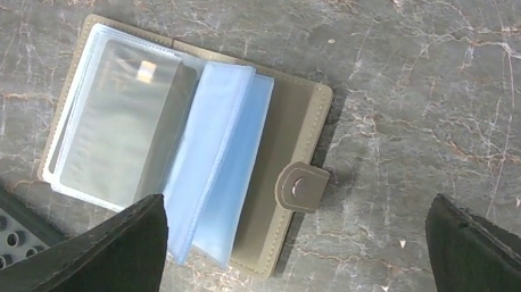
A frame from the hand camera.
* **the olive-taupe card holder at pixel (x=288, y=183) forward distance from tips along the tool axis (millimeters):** 47
